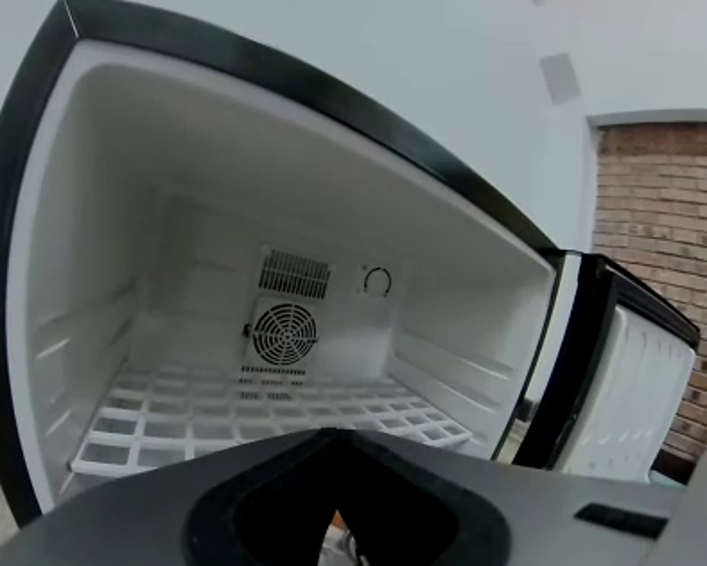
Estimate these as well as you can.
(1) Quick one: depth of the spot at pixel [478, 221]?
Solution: In camera coordinates, the spot at pixel [478, 221] has a depth of 17.4 cm.
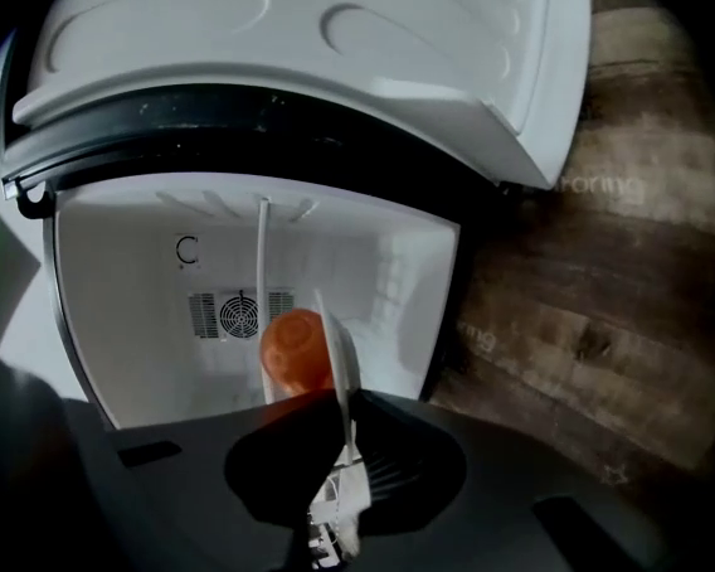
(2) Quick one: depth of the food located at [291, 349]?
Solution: In camera coordinates, the food located at [291, 349] has a depth of 10.2 cm.
